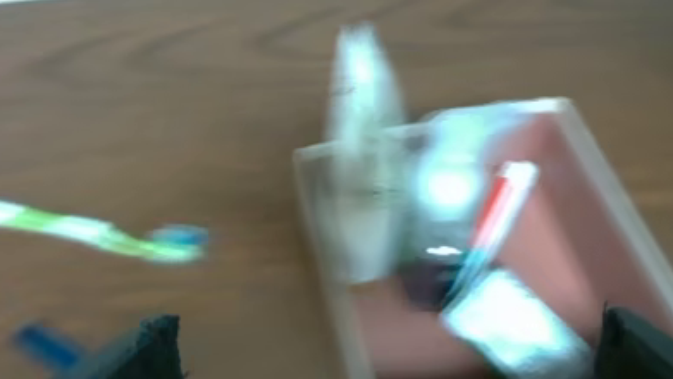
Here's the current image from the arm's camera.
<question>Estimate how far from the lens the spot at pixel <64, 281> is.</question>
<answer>About 420 mm.</answer>
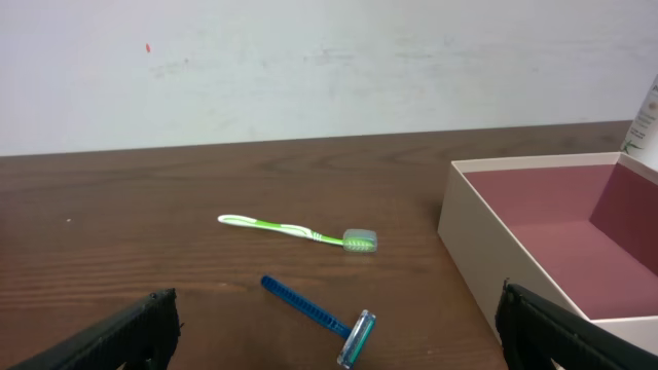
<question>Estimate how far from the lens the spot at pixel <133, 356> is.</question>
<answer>About 75 mm.</answer>
